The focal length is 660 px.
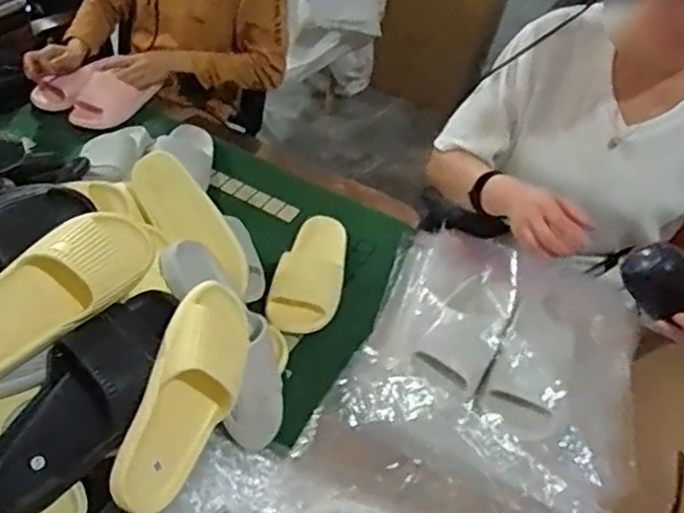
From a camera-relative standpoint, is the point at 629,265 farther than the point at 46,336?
Yes

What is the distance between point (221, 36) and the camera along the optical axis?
4.426 ft

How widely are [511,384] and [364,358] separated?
0.39 meters

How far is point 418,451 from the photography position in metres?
0.84

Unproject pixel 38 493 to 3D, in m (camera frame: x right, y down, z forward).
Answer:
(-0.299, 0.235, 0.616)

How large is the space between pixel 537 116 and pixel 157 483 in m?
0.79

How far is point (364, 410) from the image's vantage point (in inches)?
22.11

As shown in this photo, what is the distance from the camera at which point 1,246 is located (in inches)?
26.59

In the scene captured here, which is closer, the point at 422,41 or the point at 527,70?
the point at 527,70

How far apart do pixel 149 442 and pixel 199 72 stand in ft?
2.90

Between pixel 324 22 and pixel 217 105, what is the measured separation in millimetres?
641

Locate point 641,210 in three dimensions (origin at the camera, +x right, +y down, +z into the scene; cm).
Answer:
(44.6, -7.0, 108.6)

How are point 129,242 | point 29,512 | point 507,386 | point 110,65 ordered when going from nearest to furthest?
1. point 29,512
2. point 129,242
3. point 507,386
4. point 110,65

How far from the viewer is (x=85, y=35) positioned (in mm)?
1339

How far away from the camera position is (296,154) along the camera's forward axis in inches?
86.43

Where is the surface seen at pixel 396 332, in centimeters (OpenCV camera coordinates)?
(7.4, 11.0, 97.0)

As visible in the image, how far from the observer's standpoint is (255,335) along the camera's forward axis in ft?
2.65

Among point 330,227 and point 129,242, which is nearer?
point 129,242

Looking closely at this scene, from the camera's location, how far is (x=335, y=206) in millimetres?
1138

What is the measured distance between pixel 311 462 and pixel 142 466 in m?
0.26

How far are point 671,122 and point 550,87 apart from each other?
0.17 m

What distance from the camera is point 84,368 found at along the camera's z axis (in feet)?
2.16

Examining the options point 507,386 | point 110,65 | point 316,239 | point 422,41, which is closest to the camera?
point 507,386
